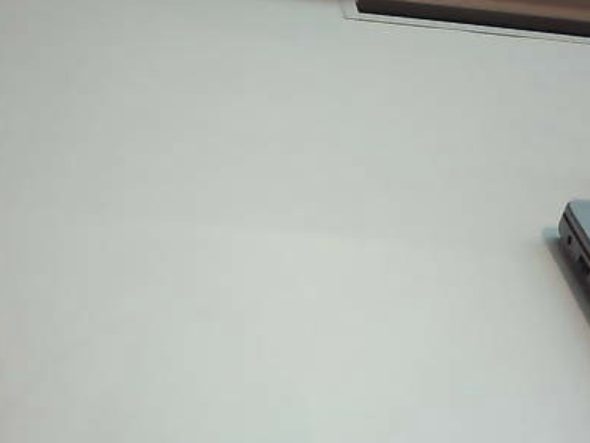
### Could you estimate how far the spot at (473, 242) is from the camera? Tell me briefly.
Its depth is about 36.4 cm.

### distance from camera to the spot at (228, 117)? Tell me briefly.
Approximately 44.2 cm.

### Say which is more distant from the camera: the spot at (350, 68) or the spot at (439, 218). Tell me briefly.
I'd go with the spot at (350, 68).

### Which is nearer in depth, the spot at (488, 331) or the spot at (472, 83)? Tell me briefly.
That would be the spot at (488, 331).

### what depth is the spot at (368, 50) at
Tell me briefly.
Its depth is about 56.8 cm.

